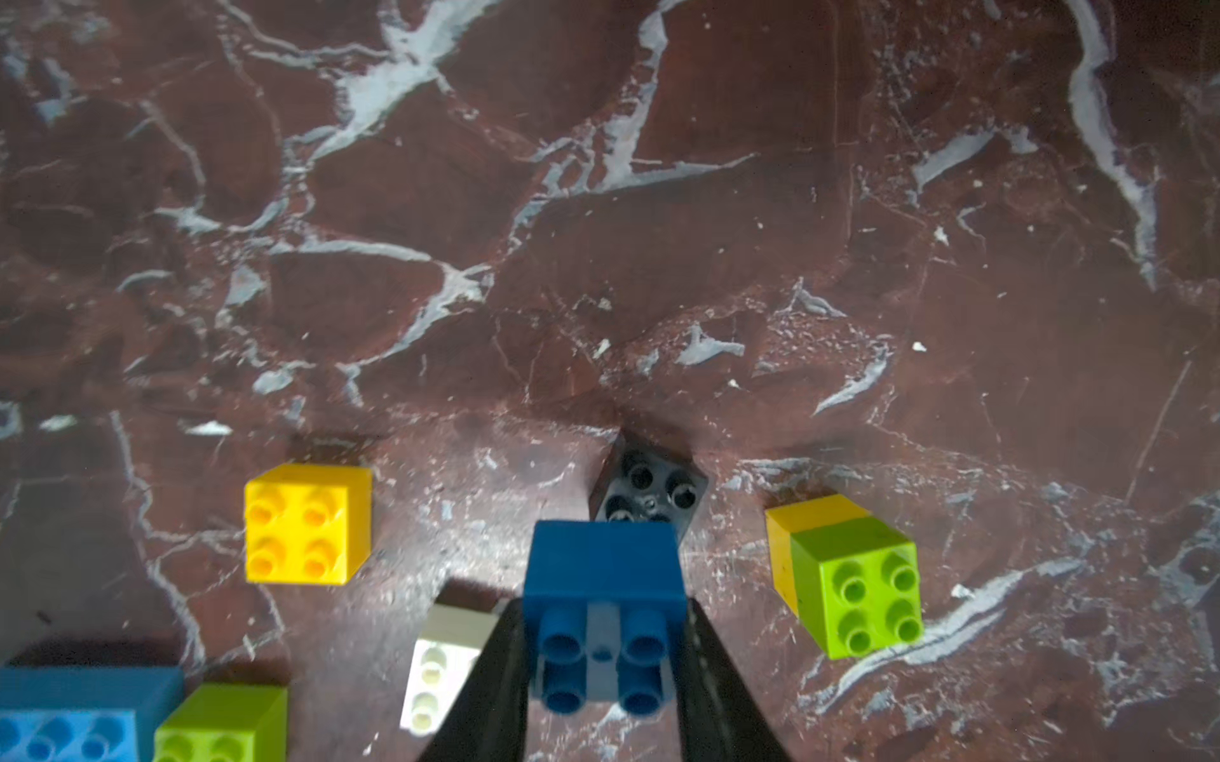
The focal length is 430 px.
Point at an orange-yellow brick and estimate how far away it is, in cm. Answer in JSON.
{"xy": [307, 503], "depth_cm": 13.8}
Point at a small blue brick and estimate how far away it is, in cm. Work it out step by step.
Position in the image: (603, 601)
Edge pixels: (524, 616), (684, 620)
Apparent span = √((684 − 524)² + (620 − 616)²) = 160 px
Physical span ≈ 3.1 cm
Depth = focal length × physical span / apparent span = 430 × 3.1 / 160 = 8.3 cm
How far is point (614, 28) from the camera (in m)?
0.148
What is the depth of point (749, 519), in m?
0.171
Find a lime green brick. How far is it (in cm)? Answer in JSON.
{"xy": [853, 559], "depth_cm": 13.5}
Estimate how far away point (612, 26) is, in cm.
14.7
